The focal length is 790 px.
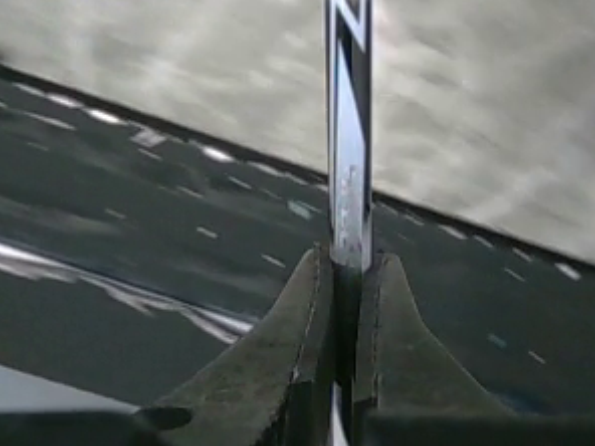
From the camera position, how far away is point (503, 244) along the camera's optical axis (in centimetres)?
25.6

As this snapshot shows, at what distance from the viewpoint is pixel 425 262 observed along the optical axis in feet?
0.865

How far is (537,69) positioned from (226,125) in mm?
98

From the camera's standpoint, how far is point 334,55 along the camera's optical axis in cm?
13.0

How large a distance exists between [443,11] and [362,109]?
4.09 inches

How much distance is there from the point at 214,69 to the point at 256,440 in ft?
0.630

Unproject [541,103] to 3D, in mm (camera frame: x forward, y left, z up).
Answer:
(230, -74, 36)

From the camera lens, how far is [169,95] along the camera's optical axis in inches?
9.90

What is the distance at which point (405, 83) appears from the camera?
235mm

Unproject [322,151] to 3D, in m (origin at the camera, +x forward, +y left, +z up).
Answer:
(0.252, -0.008, 0.023)

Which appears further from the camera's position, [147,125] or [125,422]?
[147,125]

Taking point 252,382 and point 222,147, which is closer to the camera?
point 252,382

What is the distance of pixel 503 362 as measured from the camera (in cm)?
27.8

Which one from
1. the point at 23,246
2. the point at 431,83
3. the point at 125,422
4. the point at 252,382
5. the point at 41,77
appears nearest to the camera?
the point at 125,422

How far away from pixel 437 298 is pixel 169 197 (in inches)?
3.80

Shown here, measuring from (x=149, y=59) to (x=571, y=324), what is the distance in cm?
16.5

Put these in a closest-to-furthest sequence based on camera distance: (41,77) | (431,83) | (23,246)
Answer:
(431,83) < (41,77) < (23,246)

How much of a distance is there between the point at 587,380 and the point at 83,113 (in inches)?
7.68

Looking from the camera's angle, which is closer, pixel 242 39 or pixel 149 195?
pixel 242 39

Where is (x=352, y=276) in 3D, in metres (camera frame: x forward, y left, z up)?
(0.127, -0.009, -0.008)

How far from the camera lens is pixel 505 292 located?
26.4 cm

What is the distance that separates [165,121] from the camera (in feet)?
0.846

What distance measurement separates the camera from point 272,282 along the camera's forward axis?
0.912 feet
